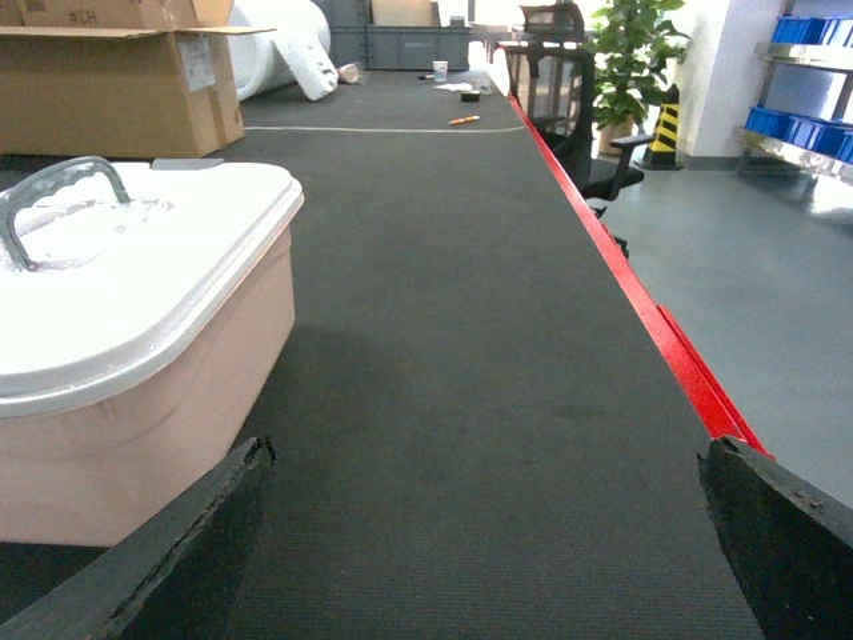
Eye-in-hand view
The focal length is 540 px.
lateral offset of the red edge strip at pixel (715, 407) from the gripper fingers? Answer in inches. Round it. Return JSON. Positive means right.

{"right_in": 9}

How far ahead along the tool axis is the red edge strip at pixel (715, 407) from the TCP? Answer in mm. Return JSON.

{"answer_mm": 284}

